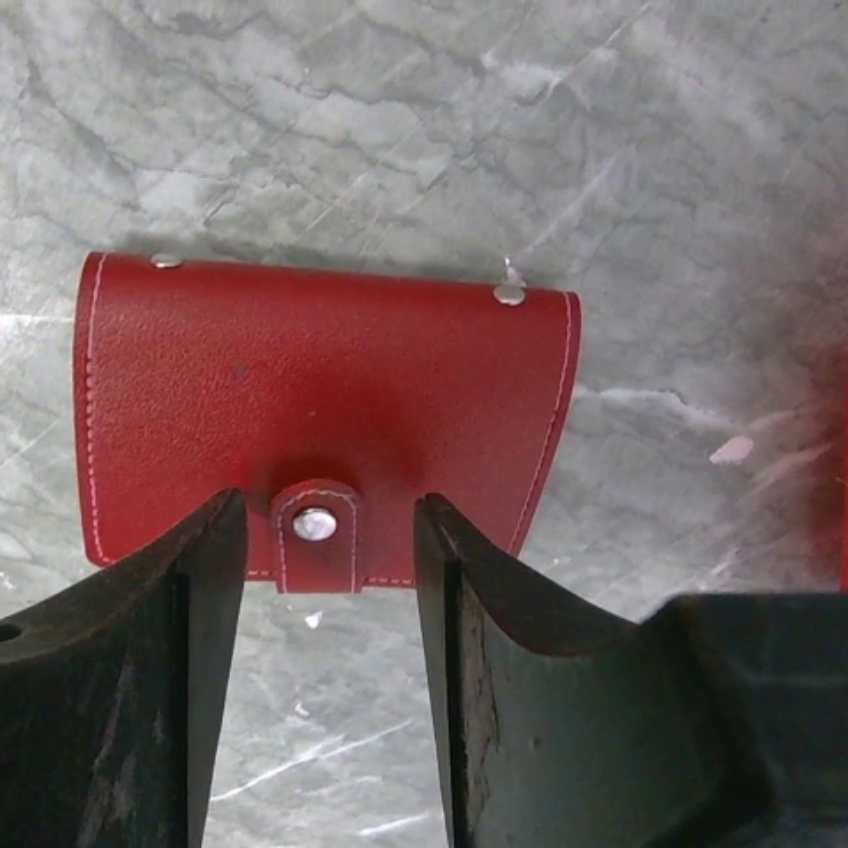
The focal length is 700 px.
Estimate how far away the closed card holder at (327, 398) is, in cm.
15.1
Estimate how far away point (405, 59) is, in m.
0.138
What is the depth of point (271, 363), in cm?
14.3
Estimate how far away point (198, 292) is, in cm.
14.0
